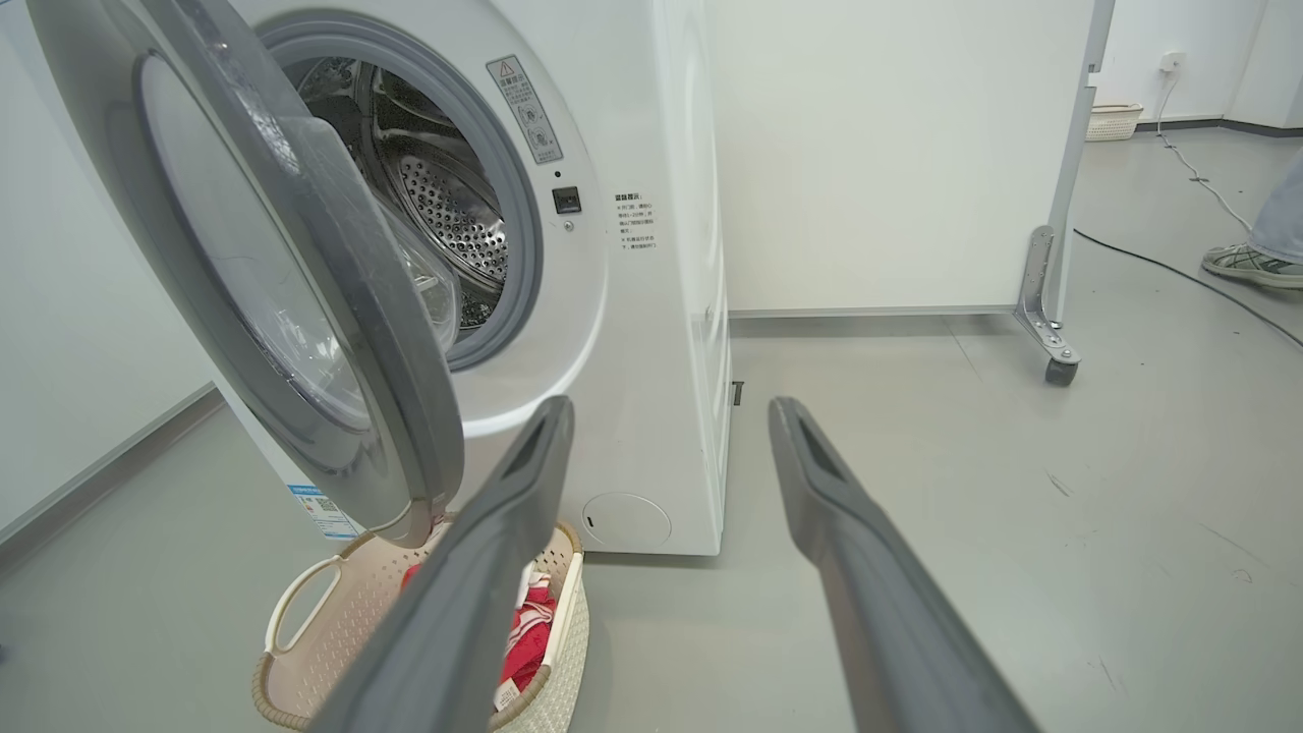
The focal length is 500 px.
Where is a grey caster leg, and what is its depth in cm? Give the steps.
Location: (1029, 312)
Edges: (1029, 249), (1057, 385)
Span in pixels = √((1057 - 1029)² + (385 - 249)²) = 139 px
Actual span ≈ 23.9 cm
Distance = focal length · actual span / span in pixels = 500 · 23.9 / 139 = 86.0 cm
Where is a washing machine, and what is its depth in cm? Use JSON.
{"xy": [509, 113], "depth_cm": 37.4}
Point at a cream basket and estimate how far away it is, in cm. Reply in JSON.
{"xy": [300, 668], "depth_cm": 45.2}
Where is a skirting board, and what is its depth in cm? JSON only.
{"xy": [201, 400], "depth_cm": 115.0}
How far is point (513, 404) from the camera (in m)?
0.53
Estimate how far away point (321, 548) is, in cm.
74.5
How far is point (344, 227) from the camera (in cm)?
20.7
